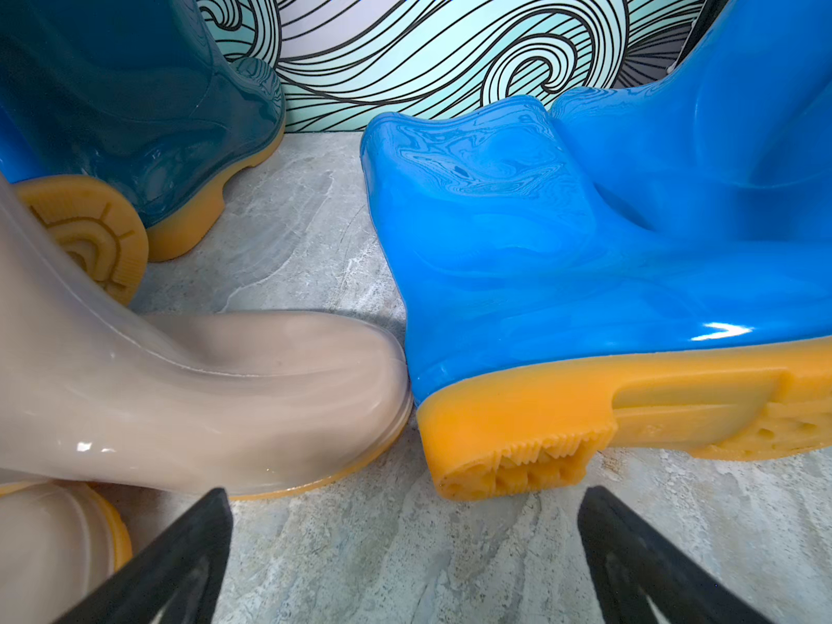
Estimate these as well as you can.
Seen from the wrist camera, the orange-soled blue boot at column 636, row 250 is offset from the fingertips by 10.8 cm to the right.
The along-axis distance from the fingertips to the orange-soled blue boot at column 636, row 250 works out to 9.2 cm.
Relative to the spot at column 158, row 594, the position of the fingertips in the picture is higher.
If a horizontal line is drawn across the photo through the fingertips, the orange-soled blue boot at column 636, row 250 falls above it.
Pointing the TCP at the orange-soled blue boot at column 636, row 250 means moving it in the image up.
